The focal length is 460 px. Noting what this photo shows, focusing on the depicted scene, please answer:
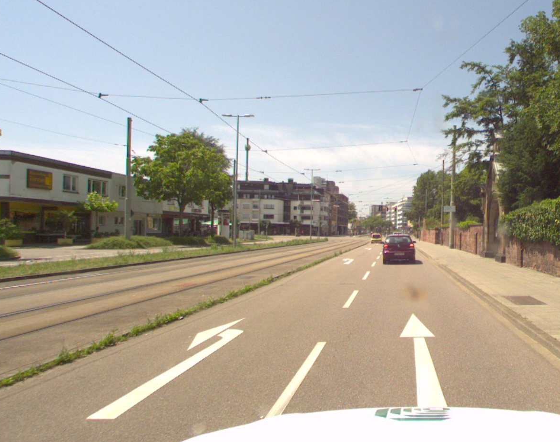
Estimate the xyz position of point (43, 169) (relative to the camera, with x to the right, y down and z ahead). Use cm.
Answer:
(-1790, -402, 4386)

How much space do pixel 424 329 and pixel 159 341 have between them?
150 inches

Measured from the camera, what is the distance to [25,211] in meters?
45.0

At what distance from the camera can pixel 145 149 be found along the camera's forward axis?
5098 cm

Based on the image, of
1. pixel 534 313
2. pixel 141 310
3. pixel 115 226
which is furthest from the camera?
pixel 115 226

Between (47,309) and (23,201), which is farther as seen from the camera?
(23,201)

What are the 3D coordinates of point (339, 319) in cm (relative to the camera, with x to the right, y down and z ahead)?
(106, 170, 801)

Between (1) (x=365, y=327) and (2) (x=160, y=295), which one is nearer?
(1) (x=365, y=327)

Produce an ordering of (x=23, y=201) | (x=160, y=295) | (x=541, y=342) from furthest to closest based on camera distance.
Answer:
1. (x=23, y=201)
2. (x=160, y=295)
3. (x=541, y=342)

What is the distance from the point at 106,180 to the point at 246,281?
40164 millimetres

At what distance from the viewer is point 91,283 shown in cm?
1493

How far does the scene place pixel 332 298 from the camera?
424 inches

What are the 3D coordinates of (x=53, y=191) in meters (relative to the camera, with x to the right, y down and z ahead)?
(-17.66, -2.31, 44.87)

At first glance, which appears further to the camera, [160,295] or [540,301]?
[160,295]

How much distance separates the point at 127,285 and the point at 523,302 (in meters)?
10.6

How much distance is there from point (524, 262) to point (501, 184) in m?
3.59

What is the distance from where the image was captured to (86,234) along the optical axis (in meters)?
52.5

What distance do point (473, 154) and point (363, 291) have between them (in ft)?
49.2

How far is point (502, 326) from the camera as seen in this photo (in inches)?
263

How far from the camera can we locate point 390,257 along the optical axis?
837 inches

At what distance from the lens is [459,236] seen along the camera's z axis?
35.6 meters

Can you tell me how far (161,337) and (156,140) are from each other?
4557cm

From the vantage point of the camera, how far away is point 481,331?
6321 millimetres
